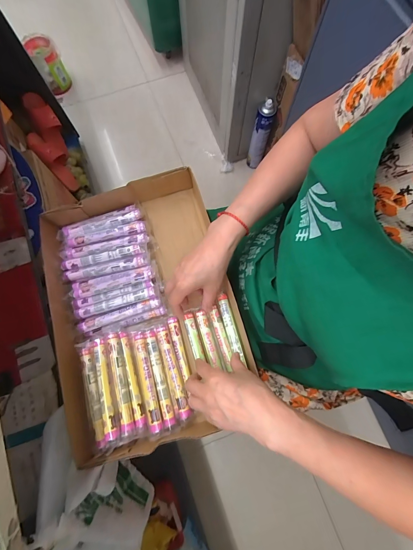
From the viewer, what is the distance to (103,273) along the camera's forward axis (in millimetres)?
478

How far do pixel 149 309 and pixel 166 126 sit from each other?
130.8 cm

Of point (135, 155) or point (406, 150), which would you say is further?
point (135, 155)

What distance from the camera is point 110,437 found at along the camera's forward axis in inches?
15.35

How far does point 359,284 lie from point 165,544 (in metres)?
0.87

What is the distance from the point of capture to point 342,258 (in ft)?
0.79

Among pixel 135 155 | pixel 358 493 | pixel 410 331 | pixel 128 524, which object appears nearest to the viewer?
pixel 410 331

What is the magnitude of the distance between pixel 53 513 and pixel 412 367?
0.48 metres

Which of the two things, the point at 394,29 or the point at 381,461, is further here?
the point at 394,29

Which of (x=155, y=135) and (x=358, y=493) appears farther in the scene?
(x=155, y=135)

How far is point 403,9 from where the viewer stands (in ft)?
1.94

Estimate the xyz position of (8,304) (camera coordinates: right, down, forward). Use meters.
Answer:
(-0.413, 0.062, 0.577)

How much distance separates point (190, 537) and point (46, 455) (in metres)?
0.60

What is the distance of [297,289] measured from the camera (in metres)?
0.29

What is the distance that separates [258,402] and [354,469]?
4.31 inches

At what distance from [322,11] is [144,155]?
1014mm

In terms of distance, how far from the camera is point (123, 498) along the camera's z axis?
1.638 feet

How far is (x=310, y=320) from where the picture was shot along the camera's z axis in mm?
274

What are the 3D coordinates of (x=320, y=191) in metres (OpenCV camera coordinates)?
(0.106, -0.077, 0.256)

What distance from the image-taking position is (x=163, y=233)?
514 mm

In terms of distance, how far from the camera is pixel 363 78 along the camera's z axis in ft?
0.91

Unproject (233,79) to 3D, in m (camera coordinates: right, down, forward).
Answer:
(0.092, -0.668, 0.943)

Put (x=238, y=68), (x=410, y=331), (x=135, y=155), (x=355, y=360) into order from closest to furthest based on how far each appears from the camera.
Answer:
(x=410, y=331) → (x=355, y=360) → (x=238, y=68) → (x=135, y=155)
